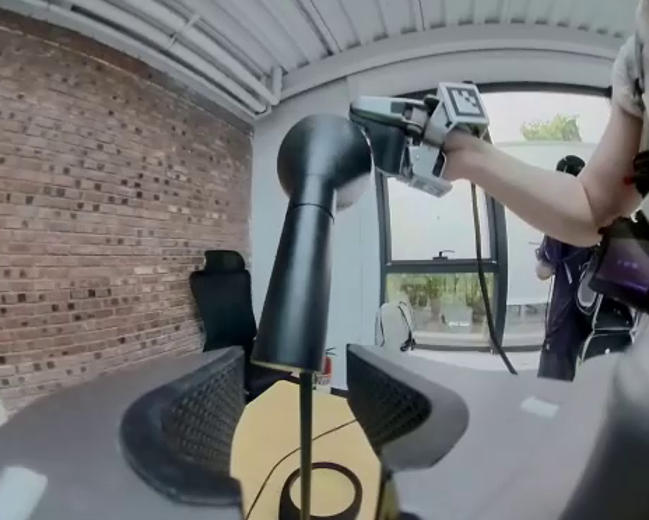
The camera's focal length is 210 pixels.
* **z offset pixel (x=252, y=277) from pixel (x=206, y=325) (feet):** 2.6
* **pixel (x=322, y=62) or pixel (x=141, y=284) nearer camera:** pixel (x=141, y=284)
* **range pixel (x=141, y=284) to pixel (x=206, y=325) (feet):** 1.6
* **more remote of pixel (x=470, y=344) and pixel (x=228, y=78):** pixel (x=470, y=344)
